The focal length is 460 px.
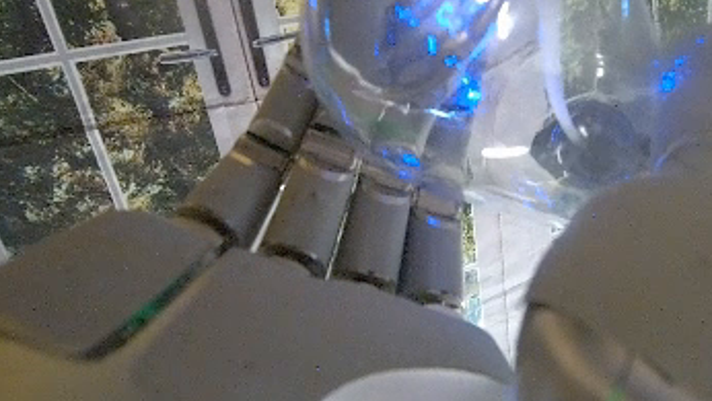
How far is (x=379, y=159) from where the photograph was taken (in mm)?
118

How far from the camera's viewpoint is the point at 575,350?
0.172ft

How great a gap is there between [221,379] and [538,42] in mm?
85

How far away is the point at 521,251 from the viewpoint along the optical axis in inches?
30.26

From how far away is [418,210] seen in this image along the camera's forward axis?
0.12 m

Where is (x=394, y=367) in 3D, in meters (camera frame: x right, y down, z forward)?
(0.006, 0.021, 0.064)

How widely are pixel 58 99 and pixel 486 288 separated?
62.9cm

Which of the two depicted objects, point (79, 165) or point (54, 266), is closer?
point (54, 266)

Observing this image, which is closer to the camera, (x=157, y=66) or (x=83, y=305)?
(x=83, y=305)

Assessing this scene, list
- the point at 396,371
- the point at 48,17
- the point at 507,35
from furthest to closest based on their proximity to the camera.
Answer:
the point at 48,17 > the point at 507,35 > the point at 396,371

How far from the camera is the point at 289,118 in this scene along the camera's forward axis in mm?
118

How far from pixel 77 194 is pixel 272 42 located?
26.5cm

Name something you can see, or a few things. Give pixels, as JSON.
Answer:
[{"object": "clear bottle", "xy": [451, 11]}]

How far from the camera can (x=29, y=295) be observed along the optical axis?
0.07 meters

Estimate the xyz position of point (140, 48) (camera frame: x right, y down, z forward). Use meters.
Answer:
(-0.225, -0.154, 0.530)

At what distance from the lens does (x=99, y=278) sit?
7.0 centimetres

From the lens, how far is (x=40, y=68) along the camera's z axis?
0.52m

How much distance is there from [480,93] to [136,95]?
521mm
